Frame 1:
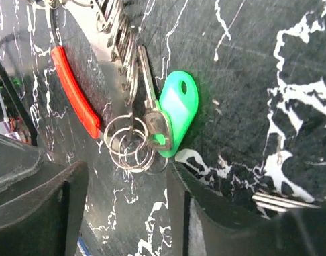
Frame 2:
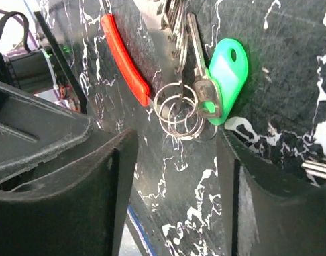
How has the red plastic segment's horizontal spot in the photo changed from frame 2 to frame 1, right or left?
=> Left
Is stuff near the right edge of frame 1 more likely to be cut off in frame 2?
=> Yes
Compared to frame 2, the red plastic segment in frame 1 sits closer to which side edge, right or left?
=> Left
